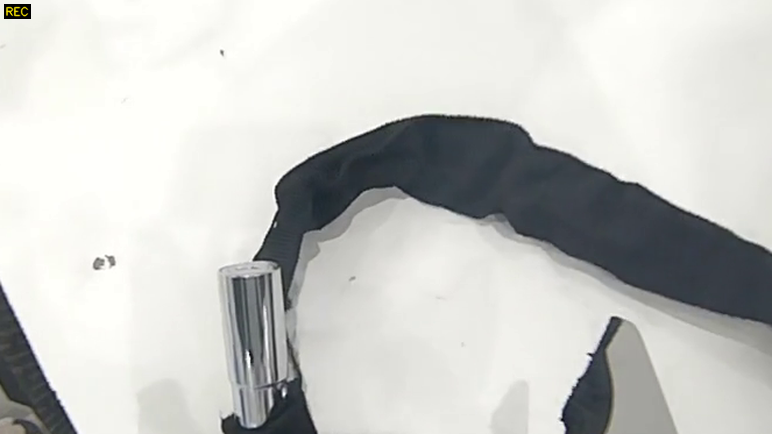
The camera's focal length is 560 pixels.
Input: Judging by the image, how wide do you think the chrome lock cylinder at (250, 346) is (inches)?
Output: 0.8 inches
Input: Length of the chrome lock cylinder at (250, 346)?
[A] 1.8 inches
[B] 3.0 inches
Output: [A]
